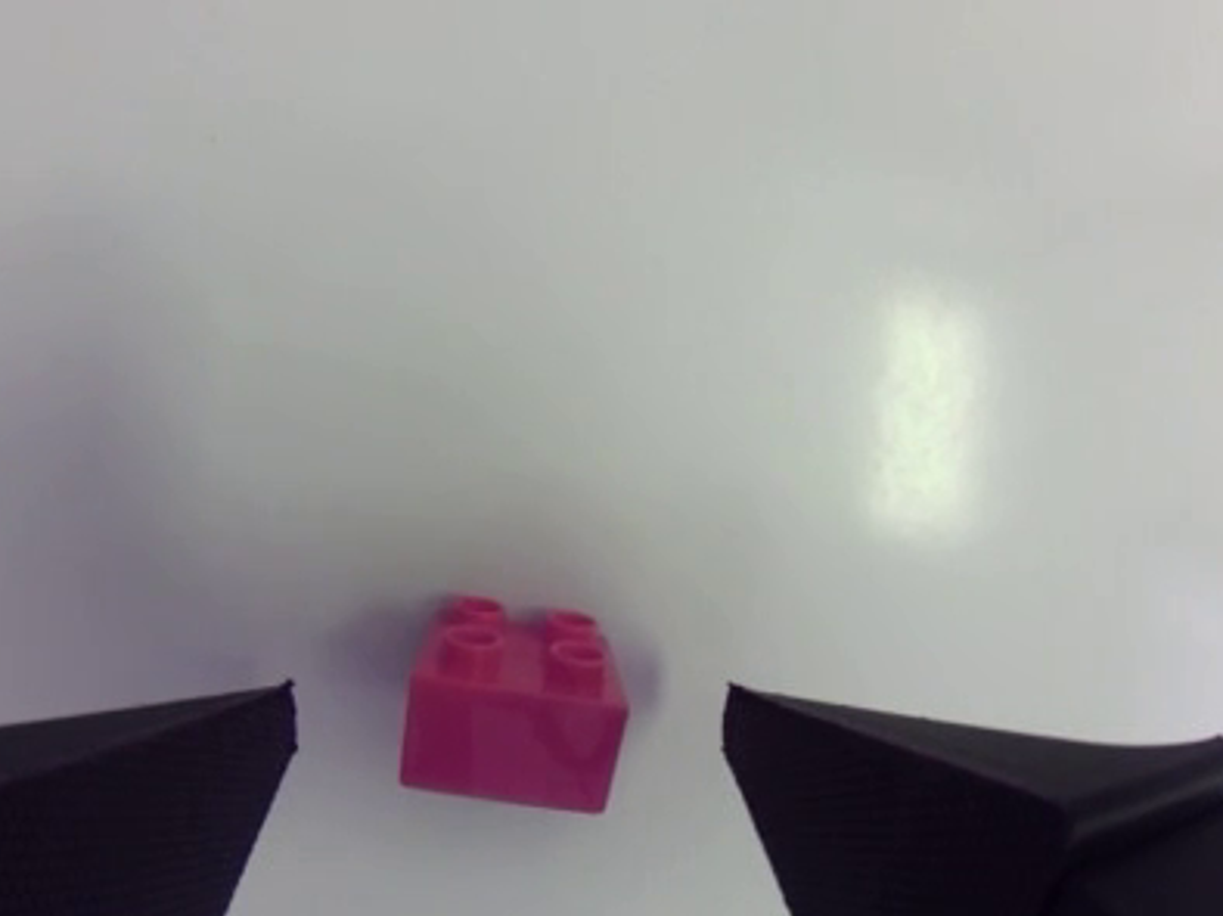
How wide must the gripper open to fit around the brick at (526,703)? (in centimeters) 2.9
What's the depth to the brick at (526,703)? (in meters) 0.092
